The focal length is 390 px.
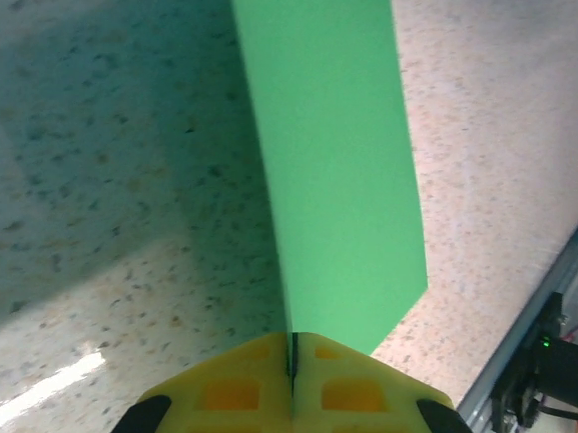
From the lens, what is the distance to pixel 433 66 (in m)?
0.219

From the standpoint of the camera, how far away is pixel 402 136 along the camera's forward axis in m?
0.208

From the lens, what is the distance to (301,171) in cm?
16.0

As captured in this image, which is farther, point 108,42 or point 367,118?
point 367,118

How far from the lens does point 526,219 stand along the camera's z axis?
0.375 meters

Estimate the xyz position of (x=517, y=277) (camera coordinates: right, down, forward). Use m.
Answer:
(0.224, 0.060, 0.381)

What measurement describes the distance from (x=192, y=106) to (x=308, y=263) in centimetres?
8.2

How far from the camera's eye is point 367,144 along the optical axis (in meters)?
0.188

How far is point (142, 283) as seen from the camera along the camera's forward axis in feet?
0.396

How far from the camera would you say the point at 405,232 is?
0.223m

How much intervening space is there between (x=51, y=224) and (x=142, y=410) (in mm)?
64

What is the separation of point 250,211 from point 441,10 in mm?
168

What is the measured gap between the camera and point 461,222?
0.273 meters

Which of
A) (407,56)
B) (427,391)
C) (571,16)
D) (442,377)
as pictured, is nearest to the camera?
(427,391)

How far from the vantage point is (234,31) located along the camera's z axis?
13.0 cm

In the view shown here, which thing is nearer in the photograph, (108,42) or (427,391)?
(427,391)

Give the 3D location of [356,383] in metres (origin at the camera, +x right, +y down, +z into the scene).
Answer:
(0.012, 0.030, 0.070)

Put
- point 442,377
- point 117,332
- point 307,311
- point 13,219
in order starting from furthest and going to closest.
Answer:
1. point 442,377
2. point 307,311
3. point 117,332
4. point 13,219

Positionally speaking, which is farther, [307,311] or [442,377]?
[442,377]

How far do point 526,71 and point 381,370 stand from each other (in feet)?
1.121

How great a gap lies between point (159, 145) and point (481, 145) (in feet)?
0.792

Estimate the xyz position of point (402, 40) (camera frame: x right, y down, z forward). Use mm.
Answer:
(57, -89, 195)

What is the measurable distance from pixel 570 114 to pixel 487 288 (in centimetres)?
25.3
